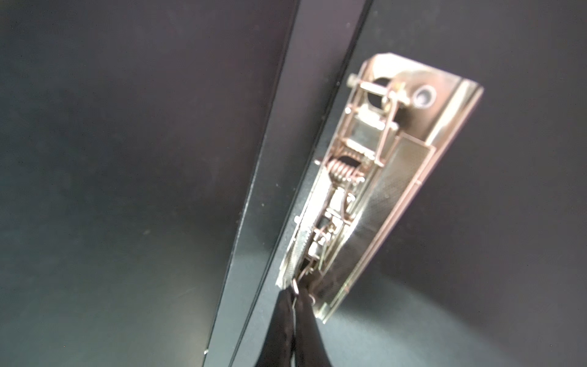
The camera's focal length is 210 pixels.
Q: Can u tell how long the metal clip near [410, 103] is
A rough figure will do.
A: approx. 0.11 metres
